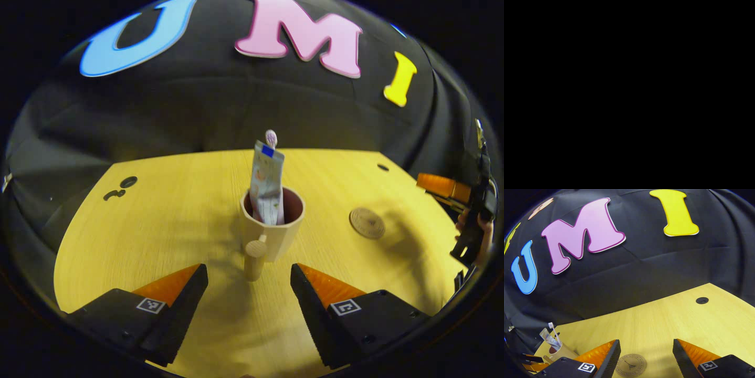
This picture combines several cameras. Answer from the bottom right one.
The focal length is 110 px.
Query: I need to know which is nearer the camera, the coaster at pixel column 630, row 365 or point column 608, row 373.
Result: Point column 608, row 373.
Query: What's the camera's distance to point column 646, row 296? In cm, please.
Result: Roughly 48.1 cm.
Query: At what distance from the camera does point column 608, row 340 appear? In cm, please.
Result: Roughly 31.6 cm.
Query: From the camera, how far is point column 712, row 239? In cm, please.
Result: Roughly 34.0 cm.
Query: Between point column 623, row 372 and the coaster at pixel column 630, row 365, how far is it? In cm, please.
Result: Roughly 2.9 cm.
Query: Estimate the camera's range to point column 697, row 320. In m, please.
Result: Roughly 0.257 m.
